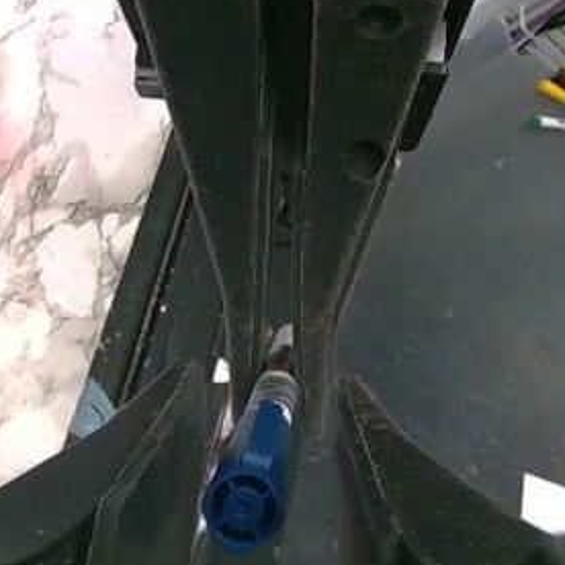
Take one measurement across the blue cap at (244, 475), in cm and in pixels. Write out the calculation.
Actual span ≈ 1.0 cm
Opposite edges: (215, 474), (282, 478)
Span in the image = √((282 − 215)² + (478 − 474)²) = 67 px
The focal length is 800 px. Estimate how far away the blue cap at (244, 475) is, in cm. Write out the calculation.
Depth = focal length × actual span / span in the image = 800 × 1.0 / 67 = 11.9 cm
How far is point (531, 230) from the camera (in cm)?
76.5
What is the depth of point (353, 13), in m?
0.127
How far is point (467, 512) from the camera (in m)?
0.084
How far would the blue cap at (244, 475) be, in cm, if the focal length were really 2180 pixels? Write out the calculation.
Depth = focal length × actual span / span in the image = 2180 × 1.0 / 67 = 32.5 cm
